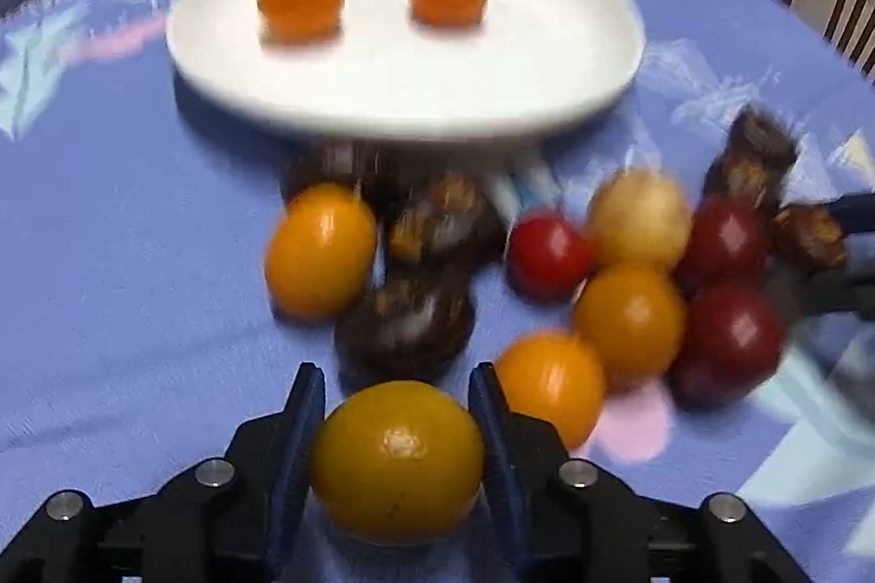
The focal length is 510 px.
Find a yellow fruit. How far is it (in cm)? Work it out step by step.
Location: (326, 242)
Edge pixels: (291, 317), (353, 194)
Size in the image = sqrt((353 - 291)^2 + (317 - 194)^2) = 138 px
Physical size ≈ 4.2 cm
Depth = focal length * physical size / size in the image = 510 * 4.2 / 138 = 15.5 cm
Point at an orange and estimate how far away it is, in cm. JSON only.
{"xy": [399, 457], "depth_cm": 8.7}
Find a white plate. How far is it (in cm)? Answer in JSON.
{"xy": [554, 53], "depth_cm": 25.2}
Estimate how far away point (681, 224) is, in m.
0.148
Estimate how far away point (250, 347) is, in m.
0.160
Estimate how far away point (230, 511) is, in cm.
7.0
